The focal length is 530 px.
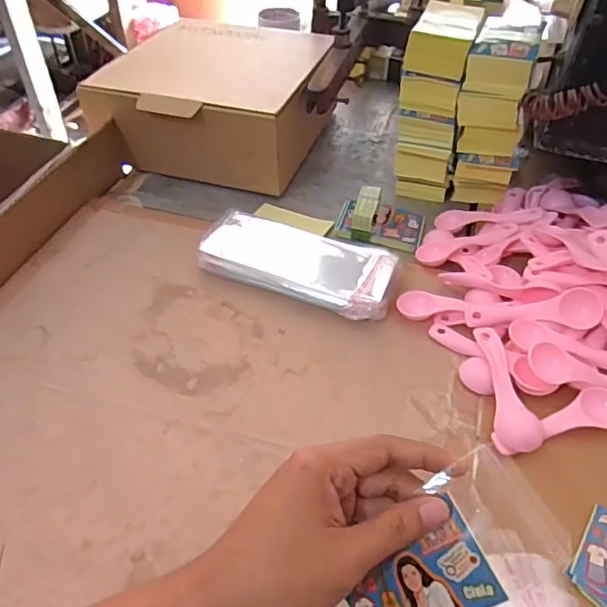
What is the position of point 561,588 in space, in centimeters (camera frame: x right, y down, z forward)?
(16.6, 18.3, 33.8)

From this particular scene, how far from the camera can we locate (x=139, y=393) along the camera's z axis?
0.439m

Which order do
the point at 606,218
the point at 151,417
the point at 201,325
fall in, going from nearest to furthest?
the point at 151,417 < the point at 201,325 < the point at 606,218

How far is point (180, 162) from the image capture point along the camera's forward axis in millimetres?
652

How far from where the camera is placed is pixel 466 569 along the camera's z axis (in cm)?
28.4

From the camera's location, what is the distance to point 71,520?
36.9 cm

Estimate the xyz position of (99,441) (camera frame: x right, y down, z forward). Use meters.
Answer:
(-0.159, 0.108, 0.411)

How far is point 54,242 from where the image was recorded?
0.573m

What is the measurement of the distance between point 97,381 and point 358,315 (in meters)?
0.236

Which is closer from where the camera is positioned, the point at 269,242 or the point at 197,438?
the point at 197,438

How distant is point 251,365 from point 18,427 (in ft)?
0.628

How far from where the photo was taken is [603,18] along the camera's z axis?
43.7 cm

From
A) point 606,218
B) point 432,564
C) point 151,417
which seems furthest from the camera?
point 606,218

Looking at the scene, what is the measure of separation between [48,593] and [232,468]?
0.140 meters

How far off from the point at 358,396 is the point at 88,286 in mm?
287

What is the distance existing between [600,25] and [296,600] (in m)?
0.490

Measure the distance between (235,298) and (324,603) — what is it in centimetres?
31.0

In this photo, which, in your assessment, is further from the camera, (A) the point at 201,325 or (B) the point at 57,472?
(A) the point at 201,325

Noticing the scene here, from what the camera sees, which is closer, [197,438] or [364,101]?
[197,438]

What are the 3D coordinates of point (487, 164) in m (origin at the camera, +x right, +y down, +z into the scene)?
(0.206, -0.155, 0.590)

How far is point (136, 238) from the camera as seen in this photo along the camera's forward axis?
57.6cm

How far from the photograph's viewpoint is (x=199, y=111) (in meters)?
0.590

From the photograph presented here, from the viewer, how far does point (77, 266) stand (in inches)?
21.22
